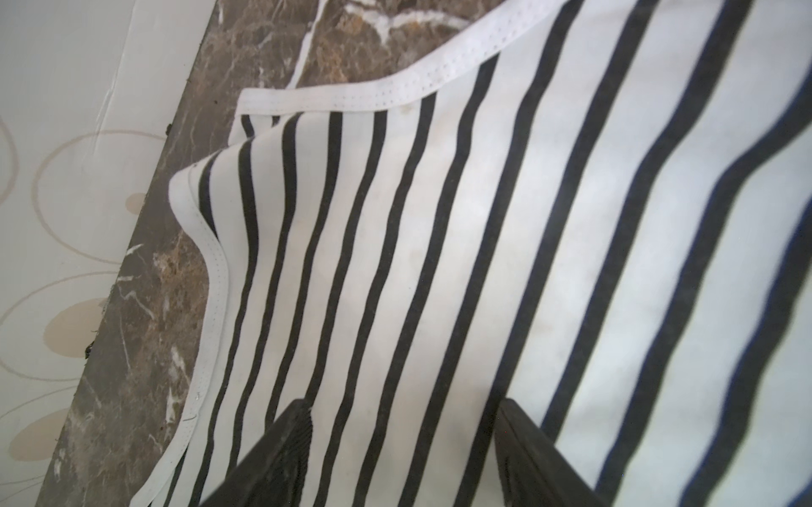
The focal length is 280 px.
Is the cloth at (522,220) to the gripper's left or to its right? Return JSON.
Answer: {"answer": "right"}
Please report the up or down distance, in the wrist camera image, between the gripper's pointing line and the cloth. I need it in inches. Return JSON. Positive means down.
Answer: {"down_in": -2.1}
